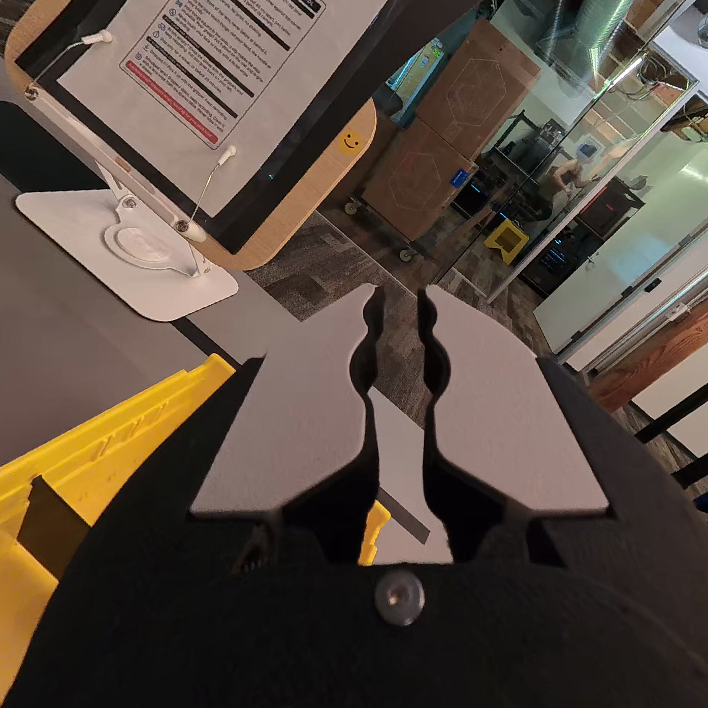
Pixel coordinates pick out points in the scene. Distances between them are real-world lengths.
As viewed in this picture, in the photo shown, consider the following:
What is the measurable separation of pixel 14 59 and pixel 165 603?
58.4 cm

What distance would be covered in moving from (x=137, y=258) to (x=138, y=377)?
180 mm

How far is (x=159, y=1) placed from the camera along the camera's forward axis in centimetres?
39.6

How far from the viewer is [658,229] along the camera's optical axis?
136.47 inches

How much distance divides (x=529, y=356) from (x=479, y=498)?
0.04m

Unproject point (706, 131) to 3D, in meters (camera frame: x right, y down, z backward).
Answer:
(3.112, -1.962, -3.012)

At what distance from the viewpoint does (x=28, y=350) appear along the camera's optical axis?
40.9 centimetres

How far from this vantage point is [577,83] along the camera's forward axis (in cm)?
393.8

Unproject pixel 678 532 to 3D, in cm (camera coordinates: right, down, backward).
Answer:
(4.9, 2.6, -5.8)

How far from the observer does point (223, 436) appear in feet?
0.27

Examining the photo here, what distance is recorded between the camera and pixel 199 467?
77mm

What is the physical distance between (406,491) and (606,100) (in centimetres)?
435.3

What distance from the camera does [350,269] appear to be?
8.588 feet

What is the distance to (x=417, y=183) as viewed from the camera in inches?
113.36

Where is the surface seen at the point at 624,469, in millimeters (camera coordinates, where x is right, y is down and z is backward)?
(47, 19, -67)

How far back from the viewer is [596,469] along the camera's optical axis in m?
0.07

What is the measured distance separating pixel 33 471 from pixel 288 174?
304 millimetres
